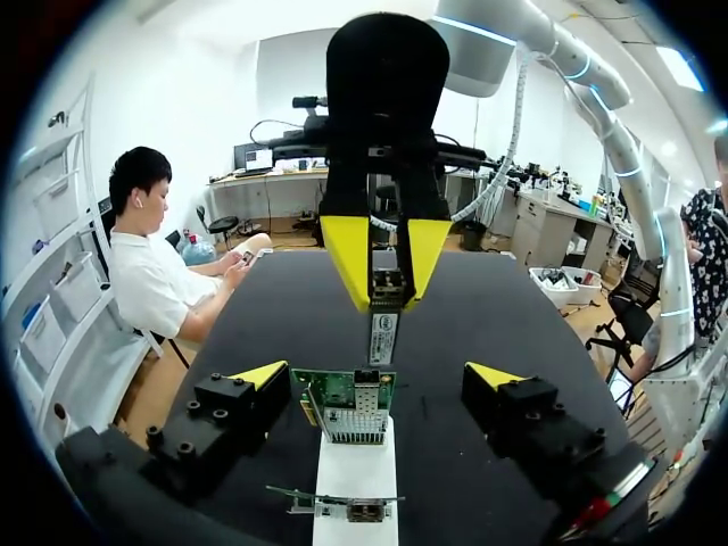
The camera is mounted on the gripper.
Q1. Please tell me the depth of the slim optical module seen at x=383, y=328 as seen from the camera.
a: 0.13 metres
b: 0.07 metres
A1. a

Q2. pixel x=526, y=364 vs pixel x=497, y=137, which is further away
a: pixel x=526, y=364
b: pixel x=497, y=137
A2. b

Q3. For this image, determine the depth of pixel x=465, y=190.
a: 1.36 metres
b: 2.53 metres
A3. b

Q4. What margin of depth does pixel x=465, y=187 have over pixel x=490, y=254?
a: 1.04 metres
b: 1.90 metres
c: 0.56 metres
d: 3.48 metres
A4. b

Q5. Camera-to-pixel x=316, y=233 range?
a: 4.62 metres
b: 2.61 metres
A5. b

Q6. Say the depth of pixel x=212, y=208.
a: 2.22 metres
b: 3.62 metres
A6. a

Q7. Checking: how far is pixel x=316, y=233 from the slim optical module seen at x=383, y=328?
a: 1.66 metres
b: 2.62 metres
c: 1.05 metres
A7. b

